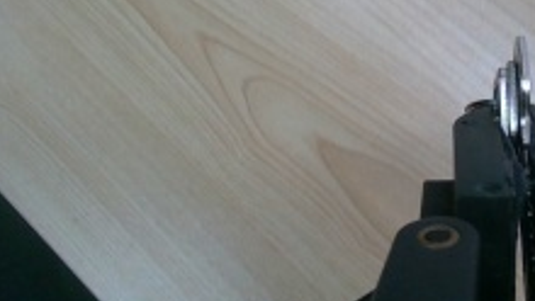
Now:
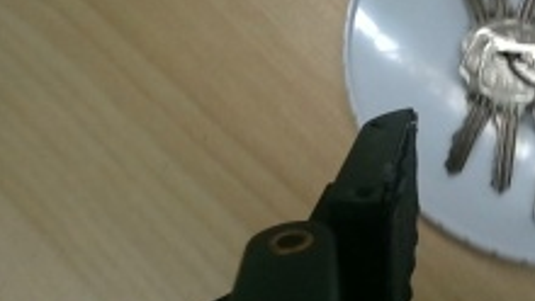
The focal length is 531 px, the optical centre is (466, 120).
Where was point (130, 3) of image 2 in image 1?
out of view
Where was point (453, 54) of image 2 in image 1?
out of view
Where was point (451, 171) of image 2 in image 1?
out of view
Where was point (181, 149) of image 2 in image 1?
out of view
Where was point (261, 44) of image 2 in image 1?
out of view
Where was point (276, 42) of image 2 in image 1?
out of view
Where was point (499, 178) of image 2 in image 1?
out of view
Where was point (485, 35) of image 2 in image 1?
out of view
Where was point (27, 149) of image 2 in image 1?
out of view
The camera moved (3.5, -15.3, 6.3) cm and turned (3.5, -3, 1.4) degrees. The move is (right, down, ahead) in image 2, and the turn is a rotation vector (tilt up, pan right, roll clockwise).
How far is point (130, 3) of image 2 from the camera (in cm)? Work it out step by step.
Match in image 1: out of view, so can't triangulate
Depth ≈ 22.8 cm
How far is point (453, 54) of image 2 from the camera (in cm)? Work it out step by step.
Match in image 1: out of view, so can't triangulate
Depth ≈ 19.7 cm
